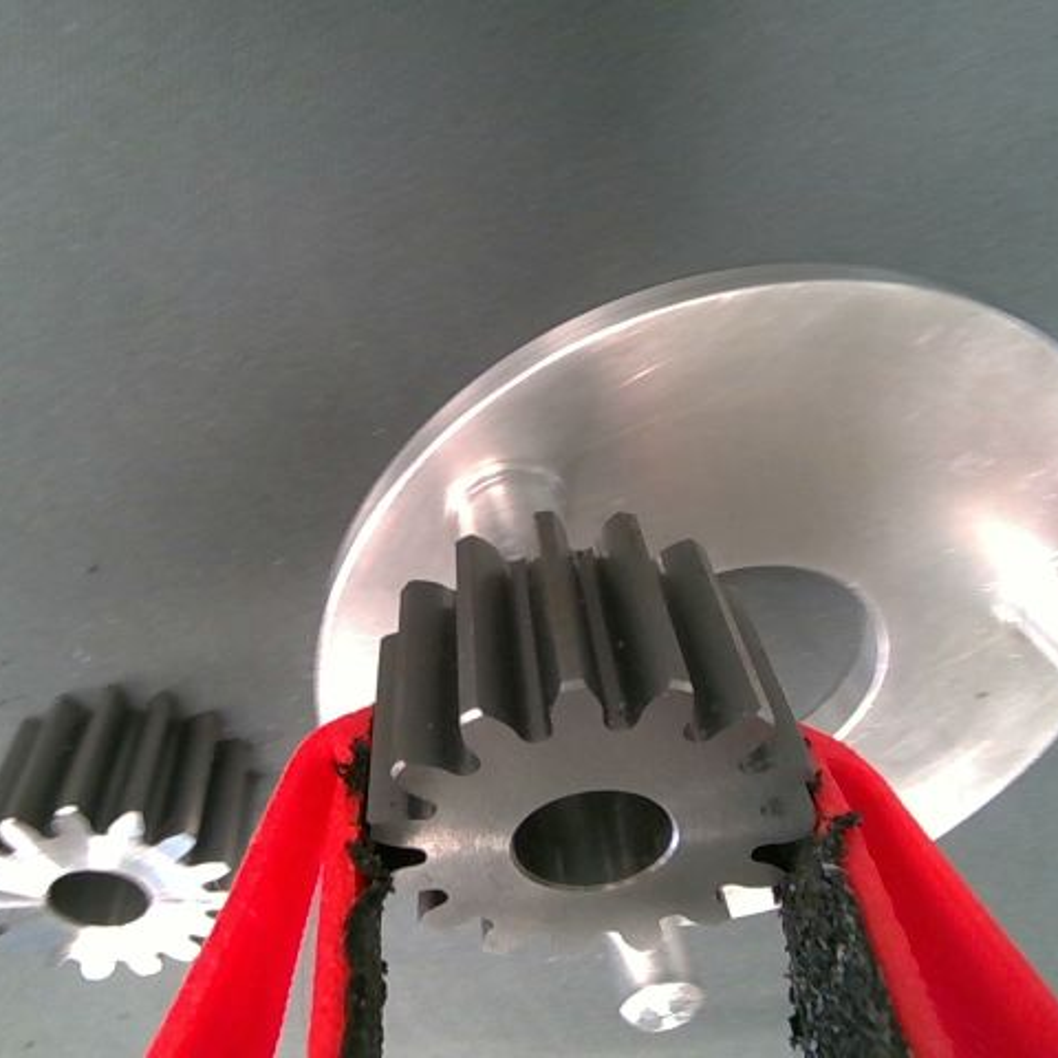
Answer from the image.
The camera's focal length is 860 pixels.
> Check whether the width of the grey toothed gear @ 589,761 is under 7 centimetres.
yes
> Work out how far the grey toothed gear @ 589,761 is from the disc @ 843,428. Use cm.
6.4 centimetres
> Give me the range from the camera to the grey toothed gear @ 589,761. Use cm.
7.4 centimetres
